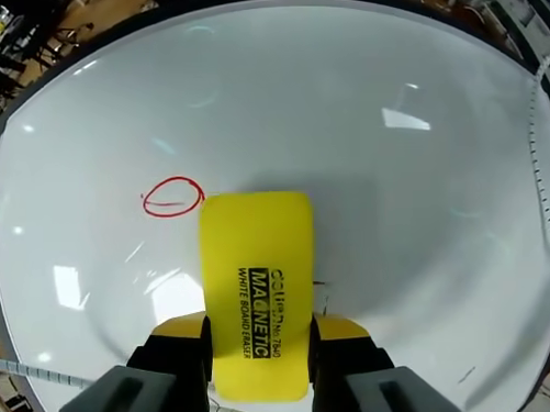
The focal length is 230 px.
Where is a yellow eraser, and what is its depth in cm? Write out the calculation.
Pixel: (256, 237)
Edges: (205, 296), (312, 296)
Span in pixels = 312 - 205 = 107 px
True span ~ 4.3 cm
Depth = focal length * true span / span in pixels = 230 * 4.3 / 107 = 9.2 cm
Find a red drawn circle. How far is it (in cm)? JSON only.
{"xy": [175, 178], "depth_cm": 13.0}
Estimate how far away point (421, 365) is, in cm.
10.9
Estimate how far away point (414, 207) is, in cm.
11.5
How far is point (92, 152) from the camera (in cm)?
14.0
